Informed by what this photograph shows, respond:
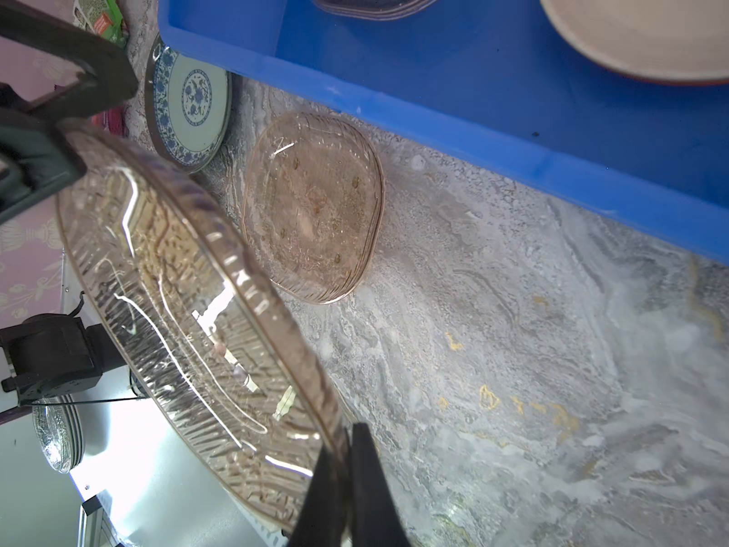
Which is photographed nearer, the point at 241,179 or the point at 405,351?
the point at 405,351

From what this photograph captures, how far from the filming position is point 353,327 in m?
0.273

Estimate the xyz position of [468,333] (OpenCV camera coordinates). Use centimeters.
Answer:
(7.4, 4.0, 22.8)

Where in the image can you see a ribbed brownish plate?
(169, 293)

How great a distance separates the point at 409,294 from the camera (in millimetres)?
245

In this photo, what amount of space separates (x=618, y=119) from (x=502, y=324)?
12.5 centimetres

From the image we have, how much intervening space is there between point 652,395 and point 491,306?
93 millimetres

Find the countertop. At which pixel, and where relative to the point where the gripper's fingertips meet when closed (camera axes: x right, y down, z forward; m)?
(520, 332), offset (0.110, -0.012, 0.117)

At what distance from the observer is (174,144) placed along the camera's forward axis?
346 millimetres

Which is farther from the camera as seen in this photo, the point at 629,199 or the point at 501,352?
the point at 501,352

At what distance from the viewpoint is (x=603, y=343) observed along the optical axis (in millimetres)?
193

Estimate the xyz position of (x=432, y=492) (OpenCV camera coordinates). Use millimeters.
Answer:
(54, 167, 259)

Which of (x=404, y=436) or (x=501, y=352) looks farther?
(x=404, y=436)

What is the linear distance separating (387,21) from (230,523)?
1.789 feet

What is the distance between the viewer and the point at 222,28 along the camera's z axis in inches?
8.63

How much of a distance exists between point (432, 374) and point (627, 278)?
0.438 ft

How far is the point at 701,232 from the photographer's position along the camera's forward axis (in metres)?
0.096

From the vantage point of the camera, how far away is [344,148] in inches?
10.00

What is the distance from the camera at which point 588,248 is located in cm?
18.9
